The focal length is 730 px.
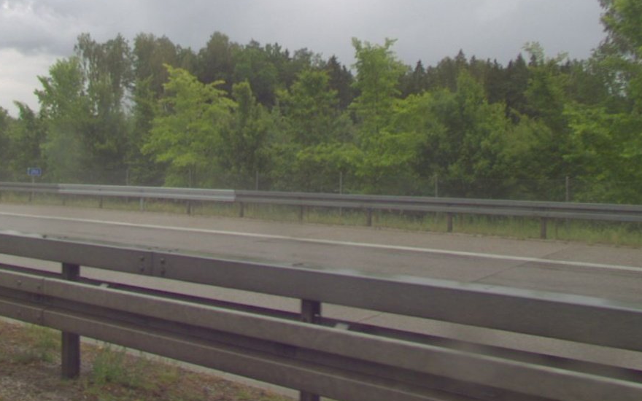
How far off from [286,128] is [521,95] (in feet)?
24.4

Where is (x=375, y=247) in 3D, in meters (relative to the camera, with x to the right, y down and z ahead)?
(0.97, 0.84, 14.07)

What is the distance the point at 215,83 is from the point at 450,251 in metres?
14.9

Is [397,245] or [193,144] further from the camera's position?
[193,144]

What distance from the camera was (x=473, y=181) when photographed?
1934 cm

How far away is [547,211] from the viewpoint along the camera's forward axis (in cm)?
1552

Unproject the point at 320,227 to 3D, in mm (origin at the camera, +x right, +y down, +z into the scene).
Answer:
(-50, 641, 18066)

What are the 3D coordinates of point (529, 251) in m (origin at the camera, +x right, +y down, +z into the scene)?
(3.56, 0.85, 13.50)

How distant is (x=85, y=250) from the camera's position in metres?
13.1

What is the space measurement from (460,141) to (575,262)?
27.5 ft

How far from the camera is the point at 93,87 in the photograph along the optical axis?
28.2 metres

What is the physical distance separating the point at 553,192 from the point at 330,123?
678cm

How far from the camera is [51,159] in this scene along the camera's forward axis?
1163 inches

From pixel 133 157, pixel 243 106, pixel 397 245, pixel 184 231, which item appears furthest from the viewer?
pixel 133 157

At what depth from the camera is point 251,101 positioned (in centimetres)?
2414

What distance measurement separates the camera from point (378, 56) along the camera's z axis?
22.1 m

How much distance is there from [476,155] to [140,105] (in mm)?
13274

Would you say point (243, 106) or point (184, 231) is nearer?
point (184, 231)

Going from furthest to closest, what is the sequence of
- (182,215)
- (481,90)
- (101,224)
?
(182,215), (481,90), (101,224)

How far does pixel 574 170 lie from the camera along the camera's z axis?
1867 cm

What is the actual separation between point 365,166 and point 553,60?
5.69 m

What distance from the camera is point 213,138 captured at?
25152 mm

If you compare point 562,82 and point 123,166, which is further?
point 123,166
